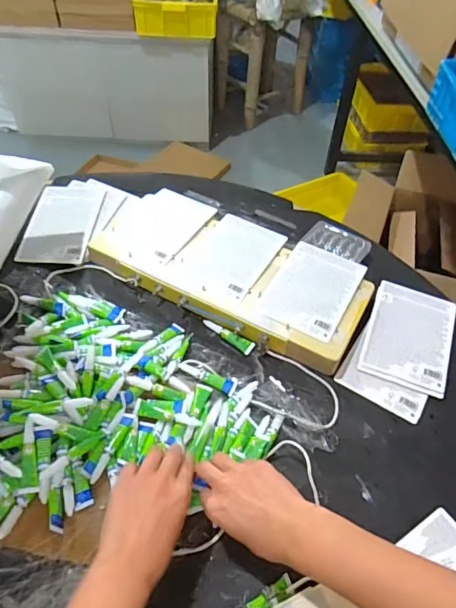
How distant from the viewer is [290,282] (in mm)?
664

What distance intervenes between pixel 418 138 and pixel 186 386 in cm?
219.3

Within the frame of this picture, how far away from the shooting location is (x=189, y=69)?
83.40 inches

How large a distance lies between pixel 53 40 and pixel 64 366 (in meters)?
2.09

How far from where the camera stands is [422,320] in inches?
26.01

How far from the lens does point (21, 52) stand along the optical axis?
2.09 metres

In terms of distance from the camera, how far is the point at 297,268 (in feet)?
2.24

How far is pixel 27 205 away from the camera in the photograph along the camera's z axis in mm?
610

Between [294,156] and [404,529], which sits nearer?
[404,529]

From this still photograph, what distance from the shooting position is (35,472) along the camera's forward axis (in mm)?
469

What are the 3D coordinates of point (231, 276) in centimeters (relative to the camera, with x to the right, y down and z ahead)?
(0.5, -4.1, 66.1)

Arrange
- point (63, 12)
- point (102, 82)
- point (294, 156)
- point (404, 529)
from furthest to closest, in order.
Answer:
point (294, 156) > point (102, 82) > point (63, 12) > point (404, 529)

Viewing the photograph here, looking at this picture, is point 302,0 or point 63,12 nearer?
point 63,12

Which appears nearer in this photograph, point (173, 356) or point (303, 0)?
point (173, 356)

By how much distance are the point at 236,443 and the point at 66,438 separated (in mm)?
194

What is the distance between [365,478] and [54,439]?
360 mm

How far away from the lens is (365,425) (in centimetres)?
55.9

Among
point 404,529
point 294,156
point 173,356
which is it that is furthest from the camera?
point 294,156

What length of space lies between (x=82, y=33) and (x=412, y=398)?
220.1 centimetres

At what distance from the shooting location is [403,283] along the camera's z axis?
71.8 cm

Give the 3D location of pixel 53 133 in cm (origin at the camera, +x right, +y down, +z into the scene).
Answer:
(-94.3, -92.1, 238.4)

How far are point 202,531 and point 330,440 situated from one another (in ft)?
0.61

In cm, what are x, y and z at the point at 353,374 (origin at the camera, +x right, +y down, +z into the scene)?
(17.1, 9.6, 60.4)
